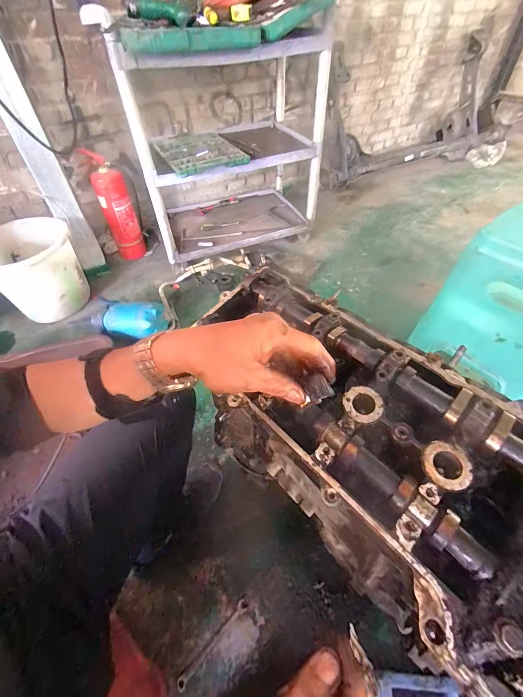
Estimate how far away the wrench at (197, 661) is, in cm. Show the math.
Edge pixels: (247, 601), (177, 688)
Real span across the view ≈ 21.6 cm
Span in the image = √((247 − 177)² + (688 − 601)²) = 112 px
Focal length ≈ 300 px
Distance from the camera = focal length × real span / span in the image = 300 × 21.6 / 112 = 57.9 cm
